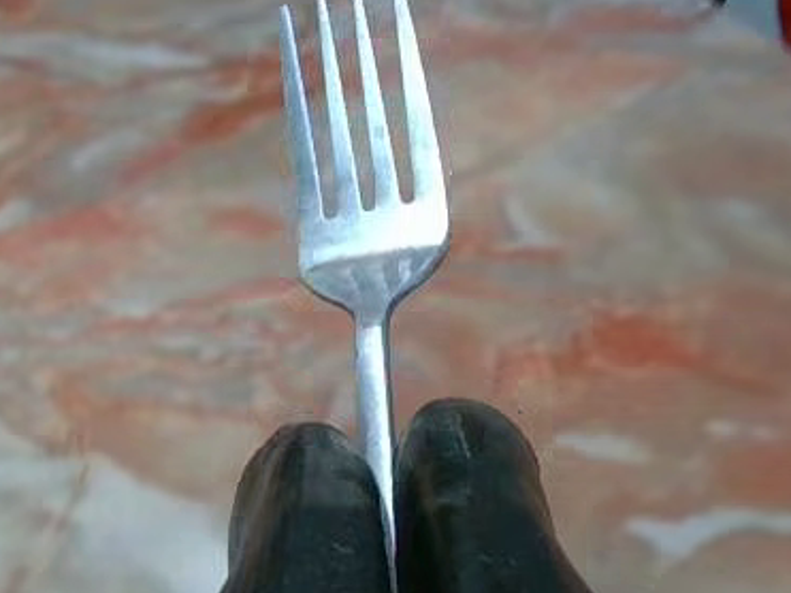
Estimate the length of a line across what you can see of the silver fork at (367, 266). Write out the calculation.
Actual span ≈ 2.1 cm
Edge pixels: (302, 272), (440, 260)
Span in pixels = √((440 - 302)² + (272 - 260)²) = 139 px
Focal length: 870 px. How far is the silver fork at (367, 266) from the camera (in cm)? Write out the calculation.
Distance = focal length × actual span / span in pixels = 870 × 2.1 / 139 = 13.1 cm
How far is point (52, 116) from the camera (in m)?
0.35
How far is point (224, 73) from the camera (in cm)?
38.4
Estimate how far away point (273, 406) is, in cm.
22.3
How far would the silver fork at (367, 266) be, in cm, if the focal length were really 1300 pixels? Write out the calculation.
Distance = focal length × actual span / span in pixels = 1300 × 2.1 / 139 = 19.6 cm
